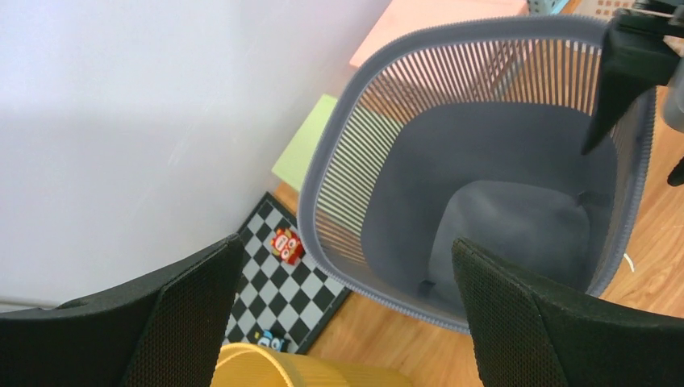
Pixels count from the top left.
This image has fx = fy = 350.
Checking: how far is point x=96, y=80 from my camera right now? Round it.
About 50 cm
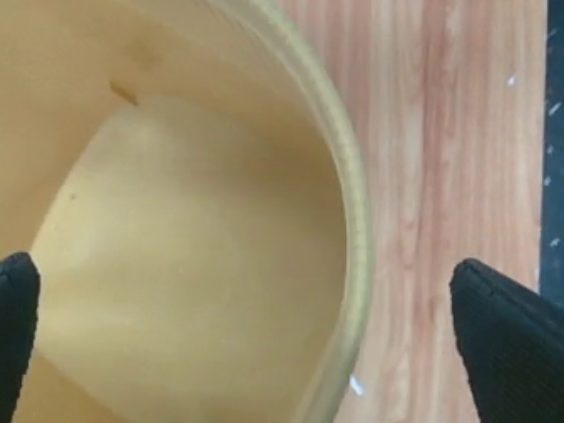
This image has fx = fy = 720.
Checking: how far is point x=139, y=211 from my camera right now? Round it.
About 46 cm
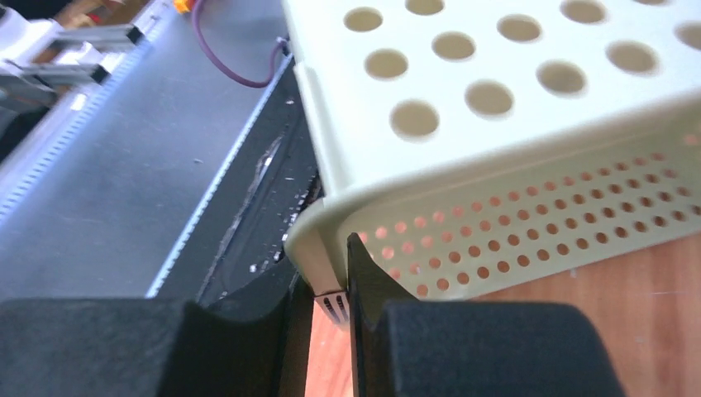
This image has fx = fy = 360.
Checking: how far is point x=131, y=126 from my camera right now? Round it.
About 54 cm
